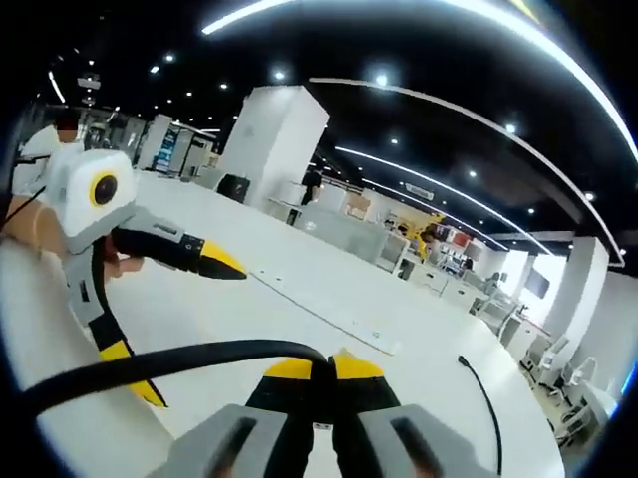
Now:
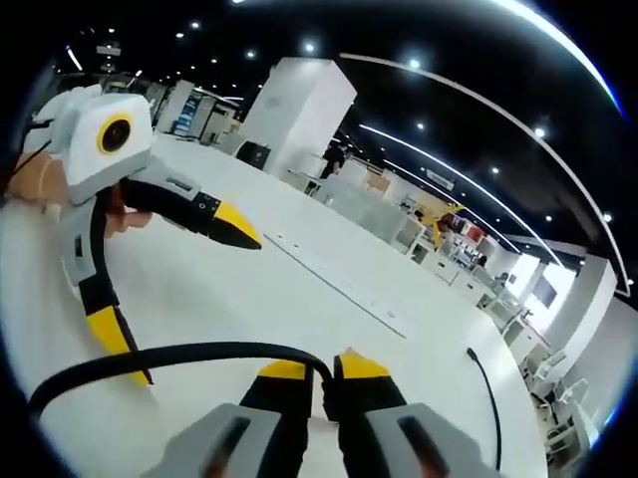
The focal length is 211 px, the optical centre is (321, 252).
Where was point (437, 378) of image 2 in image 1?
[428, 388]
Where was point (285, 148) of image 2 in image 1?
[264, 178]
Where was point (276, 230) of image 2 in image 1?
[259, 266]
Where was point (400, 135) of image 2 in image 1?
[376, 153]
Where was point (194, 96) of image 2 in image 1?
[173, 130]
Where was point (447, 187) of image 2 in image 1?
[427, 198]
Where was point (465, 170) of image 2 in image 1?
[443, 179]
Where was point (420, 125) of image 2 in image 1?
[394, 141]
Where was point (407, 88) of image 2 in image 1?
[378, 105]
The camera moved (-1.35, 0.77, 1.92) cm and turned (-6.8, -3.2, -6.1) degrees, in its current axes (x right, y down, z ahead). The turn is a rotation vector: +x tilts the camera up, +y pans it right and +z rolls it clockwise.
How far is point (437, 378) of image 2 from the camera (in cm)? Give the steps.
Same point in image 1: (428, 388)
Lens distortion: too large to triangulate
Depth ≈ 21.9 cm
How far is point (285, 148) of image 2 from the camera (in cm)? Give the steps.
Same point in image 1: (264, 178)
Lens distortion: too large to triangulate
Depth ≈ 262.0 cm
